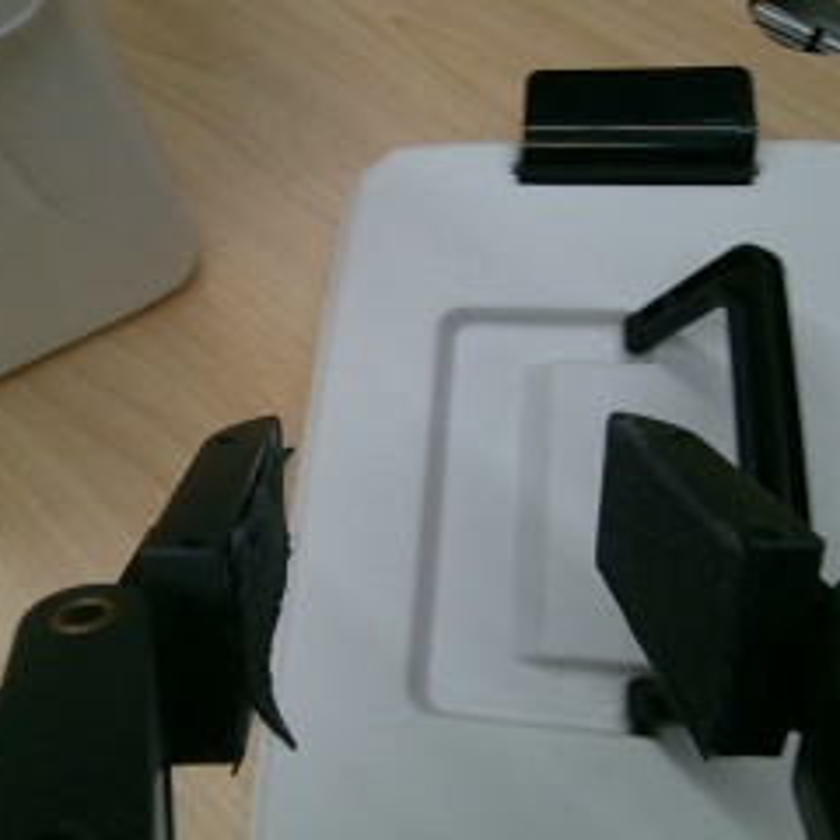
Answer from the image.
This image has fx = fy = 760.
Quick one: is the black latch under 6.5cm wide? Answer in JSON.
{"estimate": true}
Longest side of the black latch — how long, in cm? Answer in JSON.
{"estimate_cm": 6.7}
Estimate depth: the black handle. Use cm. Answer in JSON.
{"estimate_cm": 16.8}
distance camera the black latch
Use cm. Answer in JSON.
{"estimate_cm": 22.6}
